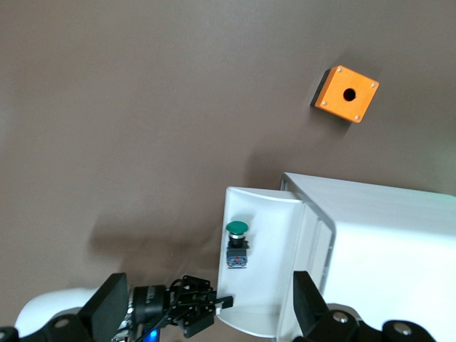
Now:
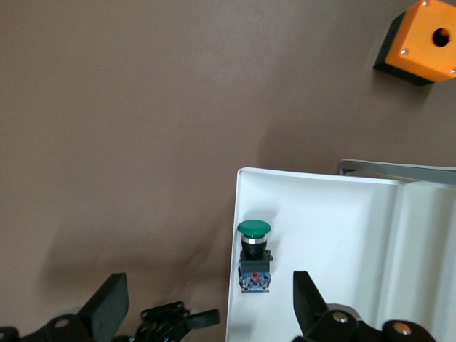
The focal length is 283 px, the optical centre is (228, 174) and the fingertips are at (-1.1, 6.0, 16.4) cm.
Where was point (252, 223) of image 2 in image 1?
[236, 224]
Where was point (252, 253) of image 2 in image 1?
[235, 244]
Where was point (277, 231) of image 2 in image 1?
[251, 228]
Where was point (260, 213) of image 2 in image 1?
[242, 216]
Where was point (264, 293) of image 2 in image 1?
[242, 269]
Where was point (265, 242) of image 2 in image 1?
[244, 237]
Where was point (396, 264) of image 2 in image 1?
[299, 251]
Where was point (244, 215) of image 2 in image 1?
[231, 218]
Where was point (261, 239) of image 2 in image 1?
[241, 235]
